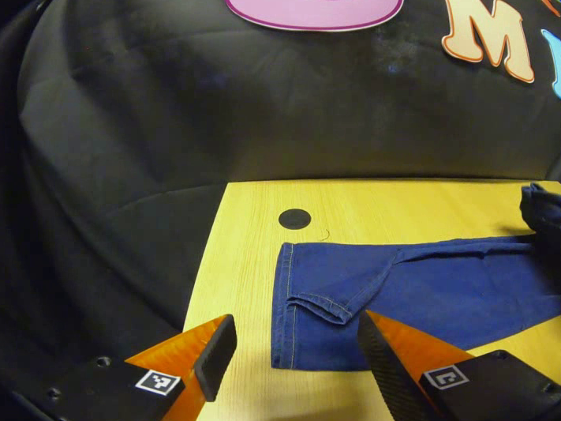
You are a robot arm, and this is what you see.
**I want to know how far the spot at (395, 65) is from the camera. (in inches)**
12.7 inches.

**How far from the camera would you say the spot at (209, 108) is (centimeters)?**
39.3 centimeters.

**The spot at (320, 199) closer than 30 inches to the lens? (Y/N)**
Y.

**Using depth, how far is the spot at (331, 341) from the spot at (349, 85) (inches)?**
16.3 inches.

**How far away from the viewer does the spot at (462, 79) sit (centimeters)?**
31.9 centimeters.

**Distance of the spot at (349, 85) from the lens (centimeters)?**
35.9 centimeters.

